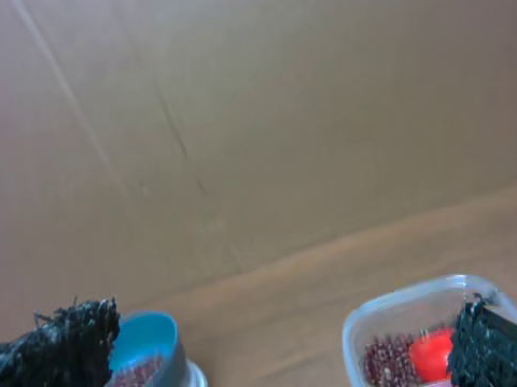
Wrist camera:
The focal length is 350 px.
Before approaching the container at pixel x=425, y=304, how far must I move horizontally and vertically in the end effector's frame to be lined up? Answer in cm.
14.4 centimetres to the right, then 19.0 centimetres down
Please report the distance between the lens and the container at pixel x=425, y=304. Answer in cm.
36.7 centimetres
